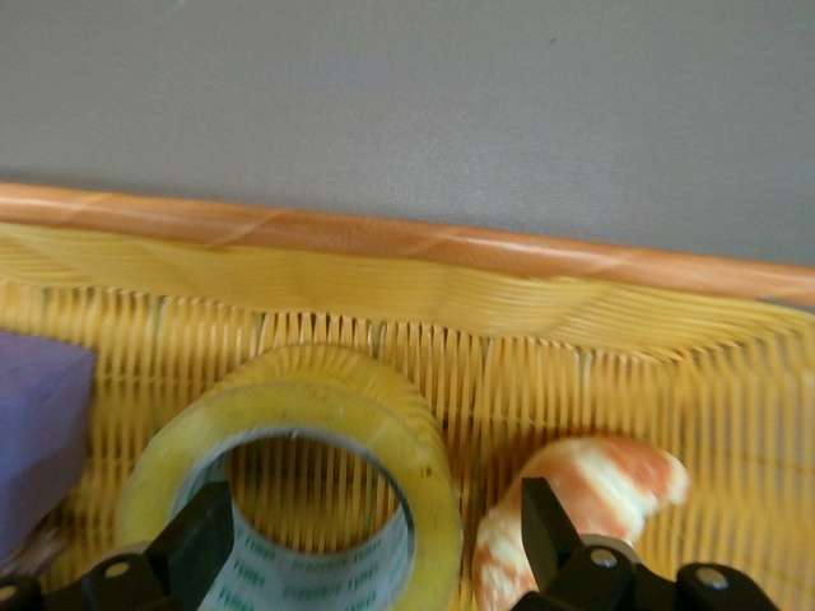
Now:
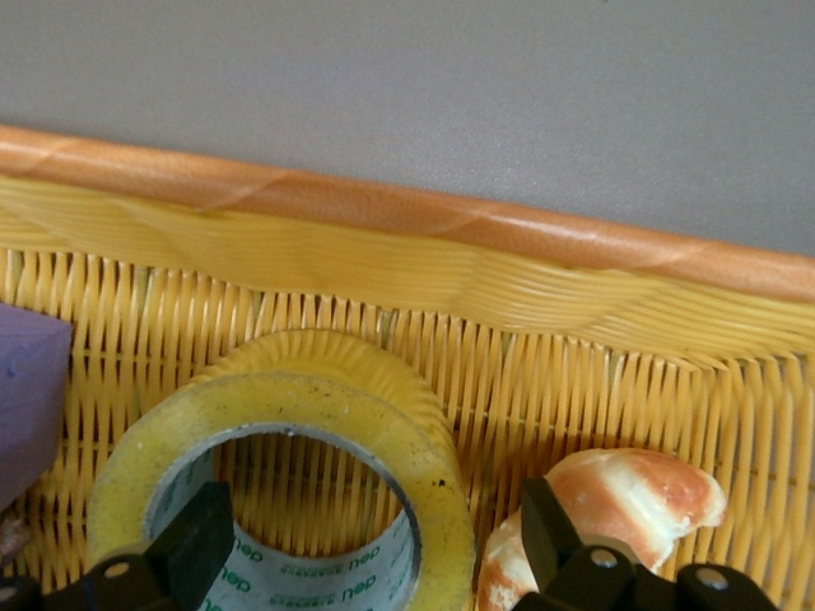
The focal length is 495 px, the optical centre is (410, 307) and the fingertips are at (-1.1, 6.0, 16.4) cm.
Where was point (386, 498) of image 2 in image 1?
[385, 494]
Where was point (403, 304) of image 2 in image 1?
[389, 317]
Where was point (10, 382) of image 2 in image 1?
[43, 405]
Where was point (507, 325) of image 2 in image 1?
[483, 331]
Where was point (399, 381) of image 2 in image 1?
[390, 386]
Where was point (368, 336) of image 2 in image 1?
[361, 348]
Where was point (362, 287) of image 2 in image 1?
[351, 304]
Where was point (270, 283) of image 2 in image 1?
[270, 304]
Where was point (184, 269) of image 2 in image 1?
[192, 296]
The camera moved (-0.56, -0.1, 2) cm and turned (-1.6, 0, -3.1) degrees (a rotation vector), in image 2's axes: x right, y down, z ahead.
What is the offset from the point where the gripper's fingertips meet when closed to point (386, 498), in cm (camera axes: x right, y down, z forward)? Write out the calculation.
Same point in image 1: (385, 494)
Lens distortion: small, but the shift is too small to rely on once the turn is undone
Depth by eye: about 19.1 cm
Right of the camera = (x - centre x) * depth / focal length = (386 - 410) * 19.1 / 495 = -0.9 cm
Down from the camera = (y - centre y) * depth / focal length = (498 - 307) * 19.1 / 495 = 7.4 cm
From the fingertips = (right, down, depth) - fingertips = (-0.9, 7.4, 19.1) - (-1.1, 6.0, 16.4) = (0.2, 1.4, 2.7) cm
If I closed now, would that point be between the fingertips? no
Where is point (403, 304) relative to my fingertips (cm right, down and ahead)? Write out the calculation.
Same point in image 1: (389, 317)
Lens distortion: small
Corrected for the turn = (389, 317) rotated by (1.6, 0, 3.1) degrees = (389, 302)
Shift in x = 389 - 403 = -14 px
Pixels from centre = 389 - 410 = -21 px
Depth = (focal length * move right - pixels from centre * move ahead) / shift = (495 * (-0.56) - (-21) * 2) / (-14) = (-277.2 - (-42)) / (-14) = -235.2 / (-14) = 16.8 cm
Right of the camera = (x - centre x) * depth / focal length = (403 - 410) * 16.8 / 495 = -0.2 cm
Down from the camera = (y - centre y) * depth / focal length = (304 - 307) * 16.8 / 495 = -0.1 cm
From the fingertips = (right, down, depth) - fingertips = (-0.2, -0.1, 16.8) - (-1.1, 6.0, 16.4) = (0.9, -6.1, 0.4) cm
If I closed now, would that point be between the fingertips? no
